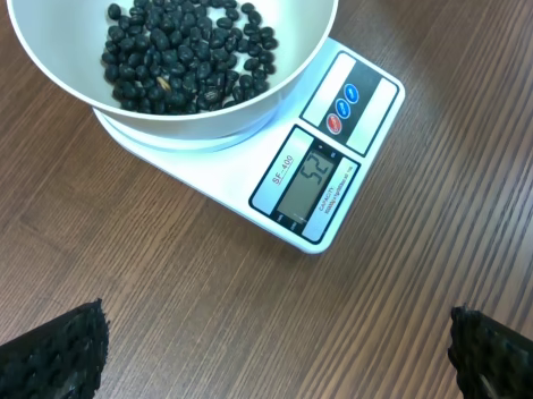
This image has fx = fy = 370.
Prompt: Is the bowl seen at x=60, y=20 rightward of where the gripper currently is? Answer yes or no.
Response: No.

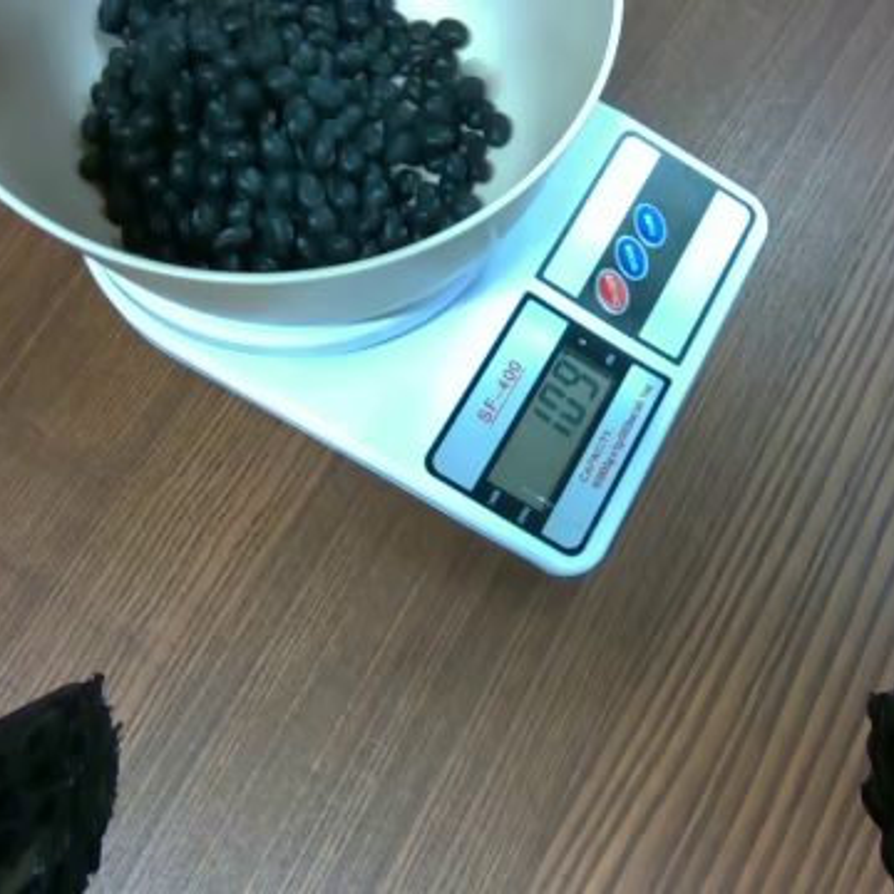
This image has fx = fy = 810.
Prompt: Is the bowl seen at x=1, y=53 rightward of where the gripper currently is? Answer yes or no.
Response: No.

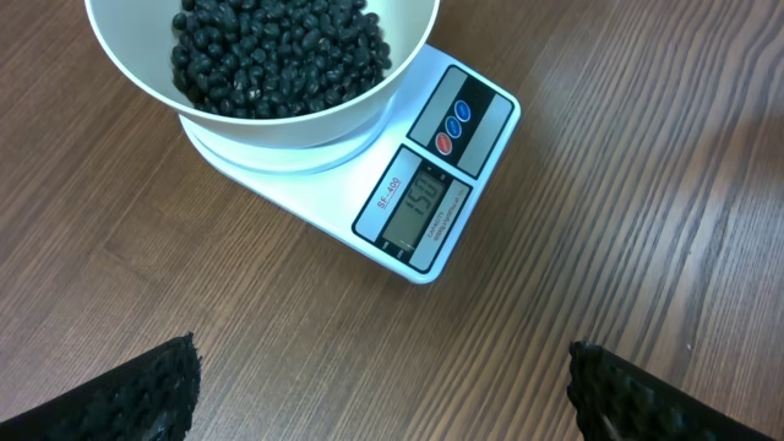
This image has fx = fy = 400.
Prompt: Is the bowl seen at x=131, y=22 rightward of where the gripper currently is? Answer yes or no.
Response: No.

